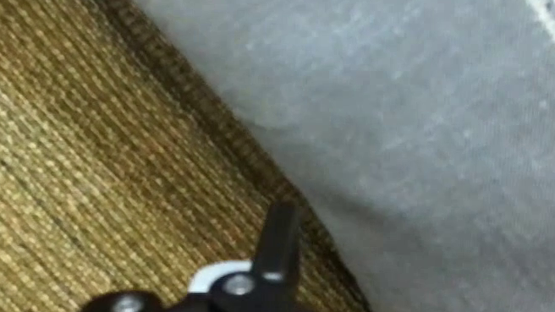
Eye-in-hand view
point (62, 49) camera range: 7.8 inches
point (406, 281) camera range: 6.7 inches
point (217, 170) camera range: 8.0 inches
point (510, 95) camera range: 5.4 inches
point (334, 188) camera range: 6.5 inches
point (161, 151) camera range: 7.9 inches
